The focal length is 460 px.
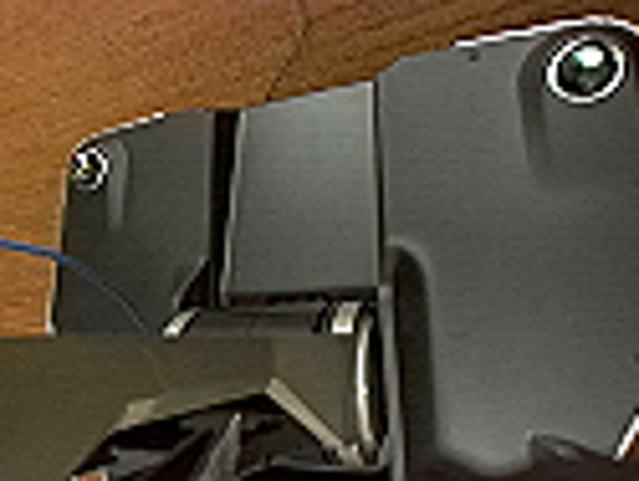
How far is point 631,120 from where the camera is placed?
1.218 feet

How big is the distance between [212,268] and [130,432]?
0.835ft

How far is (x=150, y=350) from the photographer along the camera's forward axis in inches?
7.29

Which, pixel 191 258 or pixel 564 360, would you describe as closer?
pixel 564 360

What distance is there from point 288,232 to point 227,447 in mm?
353

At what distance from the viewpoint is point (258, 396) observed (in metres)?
0.247

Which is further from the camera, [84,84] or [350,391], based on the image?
[84,84]

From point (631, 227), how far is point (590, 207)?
0.032 meters

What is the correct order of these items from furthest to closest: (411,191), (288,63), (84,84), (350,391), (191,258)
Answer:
(84,84), (288,63), (191,258), (411,191), (350,391)

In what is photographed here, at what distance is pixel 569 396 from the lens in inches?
14.33

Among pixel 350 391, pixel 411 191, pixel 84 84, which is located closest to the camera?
pixel 350 391

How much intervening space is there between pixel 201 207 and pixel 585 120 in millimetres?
369

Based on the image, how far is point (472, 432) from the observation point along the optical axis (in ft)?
1.221

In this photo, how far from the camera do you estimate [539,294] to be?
381 mm

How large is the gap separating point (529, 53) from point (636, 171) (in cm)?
13.3

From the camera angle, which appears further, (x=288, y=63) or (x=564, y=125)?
(x=288, y=63)

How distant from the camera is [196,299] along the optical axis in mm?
479

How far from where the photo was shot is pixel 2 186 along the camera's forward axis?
1011 millimetres

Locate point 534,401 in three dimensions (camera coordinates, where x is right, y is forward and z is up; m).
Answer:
(0.170, 0.369, -0.128)

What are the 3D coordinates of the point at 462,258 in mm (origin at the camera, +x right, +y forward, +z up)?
(122, 398, -15)

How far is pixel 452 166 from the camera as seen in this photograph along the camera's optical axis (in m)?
0.414

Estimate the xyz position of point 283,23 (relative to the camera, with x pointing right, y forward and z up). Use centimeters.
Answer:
(-6.0, 76.9, 36.3)

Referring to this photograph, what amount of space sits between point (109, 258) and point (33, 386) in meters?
0.418
